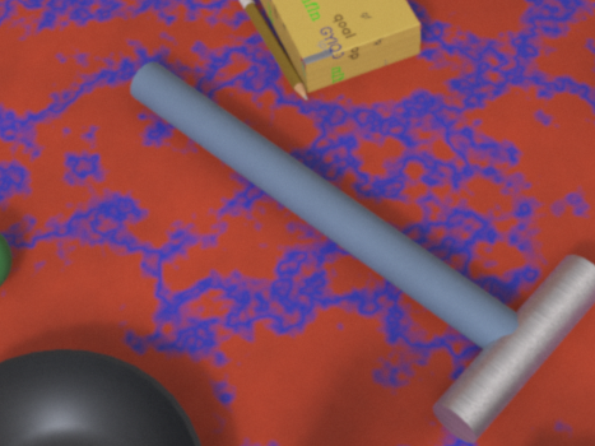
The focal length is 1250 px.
Work out how far the box located at 336,9 is from the camera's viewpoint.
A. 1.457 m B. 0.746 m C. 5.557 m D. 2.845 m
B

How far back from the lens is the pencil located at 273,45?
A. 1.490 m B. 2.915 m C. 0.761 m
C

Which is the closer of the two, the surface at 4,390 or the surface at 3,75?
A. the surface at 4,390 B. the surface at 3,75
A

Along the viewing direction, how far away is the hammer located at 395,258?
A. 0.399 m B. 0.659 m
B

Tell me the distance from the viewpoint to the surface at 537,297.
A. 0.986 m B. 0.642 m C. 0.419 m D. 1.513 m
B

What's the depth of the surface at 562,305 in this frame?
A. 0.311 m B. 0.637 m
B

For this image, determine the depth of the surface at 108,165.
A. 1.297 m B. 0.730 m
B

